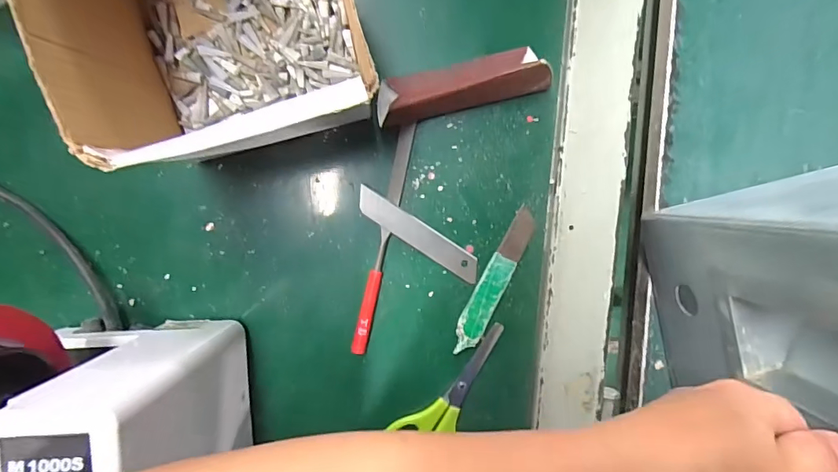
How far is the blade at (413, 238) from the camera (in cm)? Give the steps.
Endpoints: (359, 198), (477, 272)
True size ≈ 9.9 cm
Size in pixels = sqrt((477 - 359)^2 + (272 - 198)^2) = 139 px
Focal length ≈ 450 px
Depth = focal length * true size / size in pixels = 450 * 9.9 / 139 = 32.1 cm
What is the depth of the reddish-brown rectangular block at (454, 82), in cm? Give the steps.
Endpoints: (377, 106), (549, 65)
True size ≈ 11.8 cm
Size in pixels = sqrt((549 - 377)^2 + (106 - 65)^2) = 177 px
Depth = focal length * true size / size in pixels = 450 * 11.8 / 177 = 30.0 cm
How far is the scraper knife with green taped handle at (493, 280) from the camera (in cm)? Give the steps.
Endpoints: (528, 208), (457, 353)
True size ≈ 11.6 cm
Size in pixels = sqrt((528 - 457)^2 + (353 - 208)^2) = 161 px
Depth = focal length * true size / size in pixels = 450 * 11.6 / 161 = 32.4 cm
